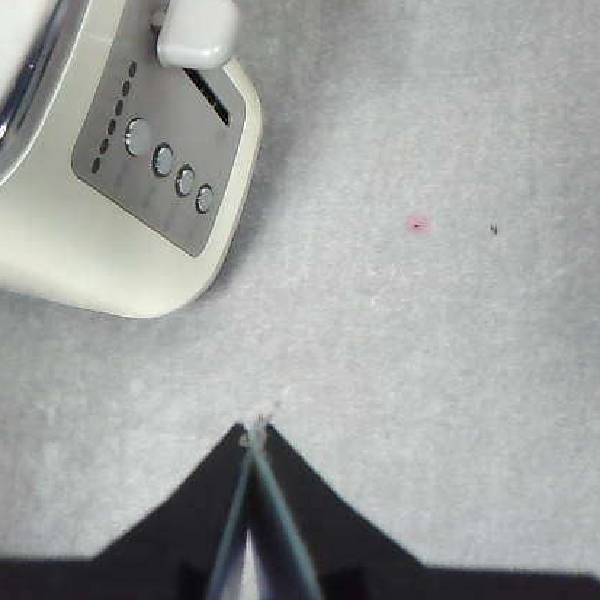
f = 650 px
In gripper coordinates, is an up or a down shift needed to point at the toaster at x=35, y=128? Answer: Up
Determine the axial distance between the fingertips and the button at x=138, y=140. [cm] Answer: Roughly 14.4 cm
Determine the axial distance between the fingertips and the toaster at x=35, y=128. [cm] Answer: Roughly 9.8 cm
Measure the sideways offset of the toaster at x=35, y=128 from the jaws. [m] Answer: Left 0.072 m
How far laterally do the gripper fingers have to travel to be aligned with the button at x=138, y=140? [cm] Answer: Left 4.8 cm
